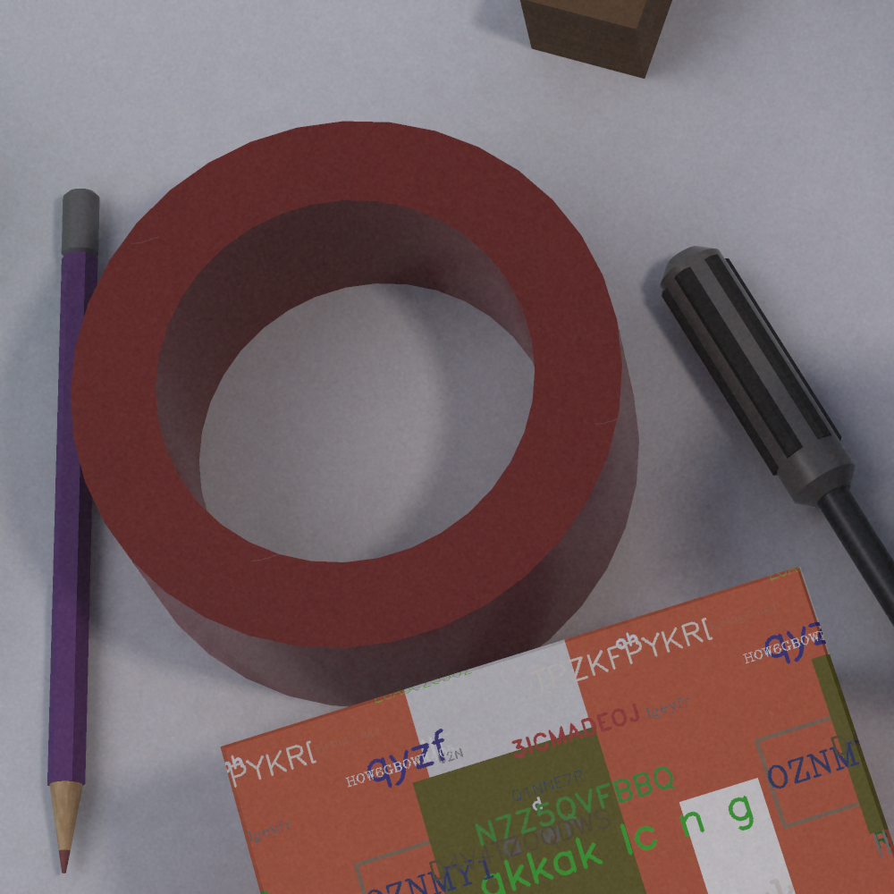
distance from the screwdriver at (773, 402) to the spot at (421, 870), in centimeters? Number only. 13.9
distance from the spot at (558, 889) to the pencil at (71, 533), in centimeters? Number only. 15.6
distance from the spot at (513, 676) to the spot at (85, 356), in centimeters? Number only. 12.0
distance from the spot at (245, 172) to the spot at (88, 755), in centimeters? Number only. 12.5
